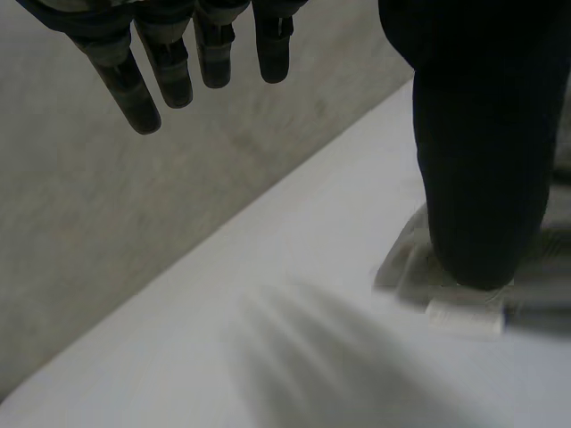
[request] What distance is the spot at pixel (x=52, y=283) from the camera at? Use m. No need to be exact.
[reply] Roughly 0.57 meters from the viewpoint.
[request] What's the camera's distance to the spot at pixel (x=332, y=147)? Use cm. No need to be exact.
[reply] 70 centimeters.
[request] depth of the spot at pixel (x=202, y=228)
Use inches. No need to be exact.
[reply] Approximately 26 inches.
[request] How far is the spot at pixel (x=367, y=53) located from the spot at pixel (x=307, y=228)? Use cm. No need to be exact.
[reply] 52 centimeters
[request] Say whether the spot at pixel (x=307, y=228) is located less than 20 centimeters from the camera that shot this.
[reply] Nope.
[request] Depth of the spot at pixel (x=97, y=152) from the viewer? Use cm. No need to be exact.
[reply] Maybe 57 centimeters.
